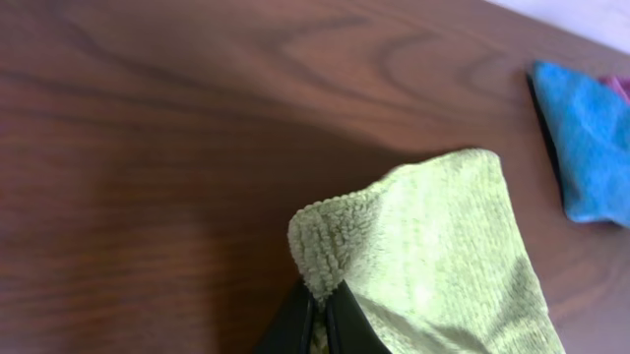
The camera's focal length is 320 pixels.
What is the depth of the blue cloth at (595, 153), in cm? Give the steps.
Actual size ~ 17.5 cm
Opposite edges: (575, 72), (612, 220)
Size in pixels = sqrt((612 - 575)**2 + (220 - 72)**2) = 153 px
Depth = focal length * actual size / size in pixels = 320 * 17.5 / 153 = 36.6 cm
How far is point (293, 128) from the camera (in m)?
0.206
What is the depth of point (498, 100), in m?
0.353
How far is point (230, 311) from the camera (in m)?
0.162
